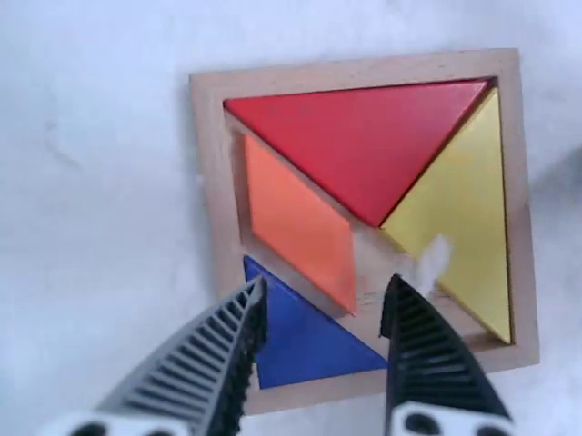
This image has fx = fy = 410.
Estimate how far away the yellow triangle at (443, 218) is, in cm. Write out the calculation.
Actual size ≈ 4.9 cm
Endpoints: (384, 221), (505, 215)
Size in pixels = √((505 − 384)² + (221 − 215)²) = 121 px
Distance = focal length × actual size ÷ size in pixels = 410 × 4.9 ÷ 121 = 16.6 cm
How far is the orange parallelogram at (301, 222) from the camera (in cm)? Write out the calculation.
Actual size ≈ 2.6 cm
Endpoints: (275, 251), (323, 200)
Size in pixels = √((323 − 275)² + (251 − 200)²) = 70 px
Distance = focal length × actual size ÷ size in pixels = 410 × 2.6 ÷ 70 = 15.2 cm
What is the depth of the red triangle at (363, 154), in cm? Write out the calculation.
Actual size ≈ 5.1 cm
Endpoints: (358, 88), (370, 224)
Size in pixels = √((370 − 358)² + (224 − 88)²) = 137 px
Distance = focal length × actual size ÷ size in pixels = 410 × 5.1 ÷ 137 = 15.3 cm
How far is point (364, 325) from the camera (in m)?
0.160
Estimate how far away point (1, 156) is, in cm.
14.0
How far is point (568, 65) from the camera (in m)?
0.169
